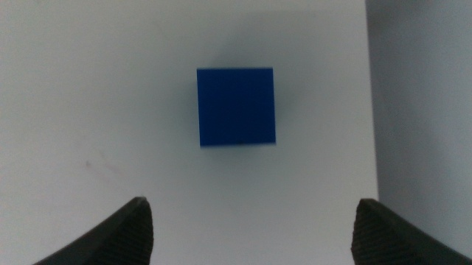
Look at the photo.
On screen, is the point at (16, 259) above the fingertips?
No.
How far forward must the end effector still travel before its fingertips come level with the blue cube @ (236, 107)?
Around 11.3 cm to go.
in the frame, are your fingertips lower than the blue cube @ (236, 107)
Yes.
